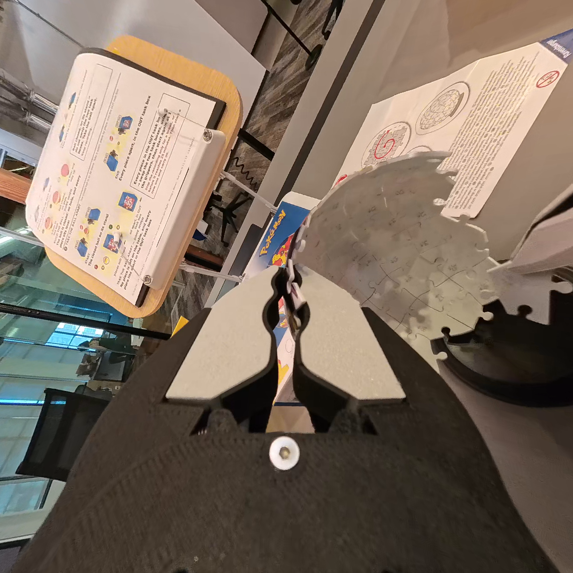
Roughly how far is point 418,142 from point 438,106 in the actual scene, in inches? It comes to 1.5in.
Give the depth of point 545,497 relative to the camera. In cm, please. I'd estimate 12.3cm.
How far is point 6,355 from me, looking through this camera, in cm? It's about 420.0cm away.
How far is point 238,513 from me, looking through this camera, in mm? Point 238,513 sits about 41mm away.
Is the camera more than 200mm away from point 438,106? Yes.
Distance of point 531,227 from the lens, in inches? Roughly 4.4in from the viewpoint.
